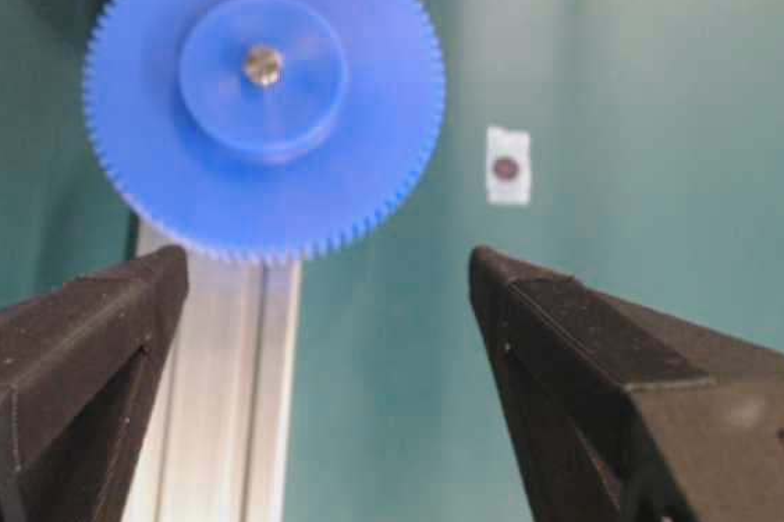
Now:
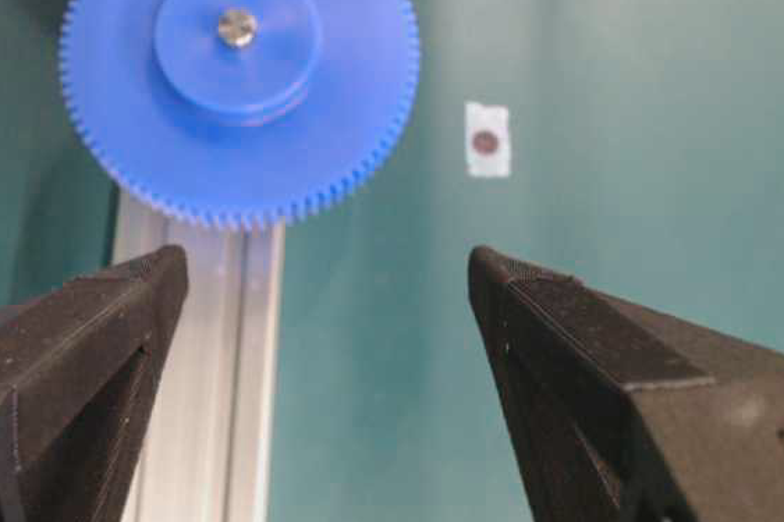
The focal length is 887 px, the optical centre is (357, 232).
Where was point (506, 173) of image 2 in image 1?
[526, 199]
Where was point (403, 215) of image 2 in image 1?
[422, 242]
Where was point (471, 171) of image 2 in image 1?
[490, 198]
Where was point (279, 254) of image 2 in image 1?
[298, 280]
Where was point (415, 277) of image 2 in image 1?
[433, 305]
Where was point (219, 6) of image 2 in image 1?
[244, 42]
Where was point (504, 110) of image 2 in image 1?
[526, 136]
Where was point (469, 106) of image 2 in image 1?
[491, 131]
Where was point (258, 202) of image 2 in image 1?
[279, 241]
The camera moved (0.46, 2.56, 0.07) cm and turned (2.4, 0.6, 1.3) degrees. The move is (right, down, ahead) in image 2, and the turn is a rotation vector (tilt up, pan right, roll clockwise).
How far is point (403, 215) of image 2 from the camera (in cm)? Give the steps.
Same point in image 1: (422, 242)
Lens distortion: small
Corrected for the turn = (422, 242) rotated by (-2.4, -0.6, -1.3) degrees = (413, 278)
Shift in y = 278 − 215 = 63 px
Pixels from centre = 278 − 232 = 46 px
Depth = (focal length × move down − pixels from centre × move ahead) / shift = (887 × 2.56 − 46 × 0.07) / 63 = (2270.72 − 3.22) / 63 = 2267.5 / 63 = 36.0 cm
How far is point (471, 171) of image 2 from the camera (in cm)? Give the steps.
Same point in image 1: (490, 198)
Lens distortion: small
Corrected for the turn = (490, 198) rotated by (-2.4, -0.6, -1.3) degrees = (480, 232)
Shift in y = 232 − 171 = 61 px
Pixels from centre = 232 − 232 = 0 px
Depth = (focal length × move down − pixels from centre × move ahead) / shift = (887 × 2.56 − 0 × 0.07) / 61 = (2270.72 − 0) / 61 = 2270.72 / 61 = 37.2 cm
